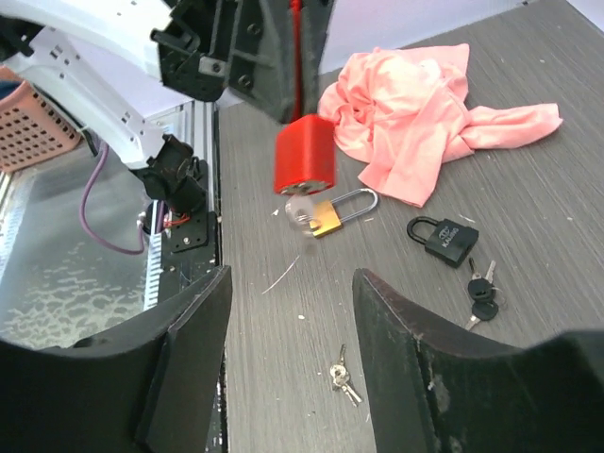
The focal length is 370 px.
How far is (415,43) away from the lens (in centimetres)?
76.5

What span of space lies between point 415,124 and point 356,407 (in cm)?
40.5

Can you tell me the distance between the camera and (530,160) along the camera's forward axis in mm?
536

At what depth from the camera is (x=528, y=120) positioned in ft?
1.771

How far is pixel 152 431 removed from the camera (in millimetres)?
73

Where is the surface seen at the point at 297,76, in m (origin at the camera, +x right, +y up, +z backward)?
(0.000, 0.078, -0.188)

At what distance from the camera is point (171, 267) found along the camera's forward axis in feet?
2.032

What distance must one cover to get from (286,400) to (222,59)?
0.394 meters

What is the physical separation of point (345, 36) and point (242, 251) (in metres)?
0.517

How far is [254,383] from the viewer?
48.5cm

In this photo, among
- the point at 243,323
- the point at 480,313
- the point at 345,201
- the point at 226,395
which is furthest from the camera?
the point at 345,201

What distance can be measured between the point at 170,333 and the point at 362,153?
57.5 cm

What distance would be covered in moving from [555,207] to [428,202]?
0.161 m

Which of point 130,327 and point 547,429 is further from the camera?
point 130,327

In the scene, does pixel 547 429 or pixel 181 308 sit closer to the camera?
pixel 547 429

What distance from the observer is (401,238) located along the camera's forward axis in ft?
1.746

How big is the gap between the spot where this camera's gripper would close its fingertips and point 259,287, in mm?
418

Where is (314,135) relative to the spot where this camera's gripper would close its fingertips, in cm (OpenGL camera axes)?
(1.0, 6.0, -1.3)

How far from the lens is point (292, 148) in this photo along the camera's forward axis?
0.171 m

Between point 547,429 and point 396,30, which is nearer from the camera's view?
point 547,429

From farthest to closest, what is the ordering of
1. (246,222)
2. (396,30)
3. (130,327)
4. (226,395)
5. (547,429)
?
(396,30) > (246,222) > (226,395) > (130,327) > (547,429)

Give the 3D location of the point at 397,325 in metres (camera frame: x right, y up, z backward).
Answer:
(0.024, -0.022, -0.087)

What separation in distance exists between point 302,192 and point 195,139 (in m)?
0.665

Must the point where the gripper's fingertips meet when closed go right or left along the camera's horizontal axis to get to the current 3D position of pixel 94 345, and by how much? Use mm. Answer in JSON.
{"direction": "left", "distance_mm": 37}

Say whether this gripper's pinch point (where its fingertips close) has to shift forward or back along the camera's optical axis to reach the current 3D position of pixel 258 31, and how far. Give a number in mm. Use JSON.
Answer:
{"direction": "forward", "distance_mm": 72}

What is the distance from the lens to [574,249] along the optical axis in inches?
17.98

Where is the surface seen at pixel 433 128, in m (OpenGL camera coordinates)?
(0.207, 0.154, -0.558)
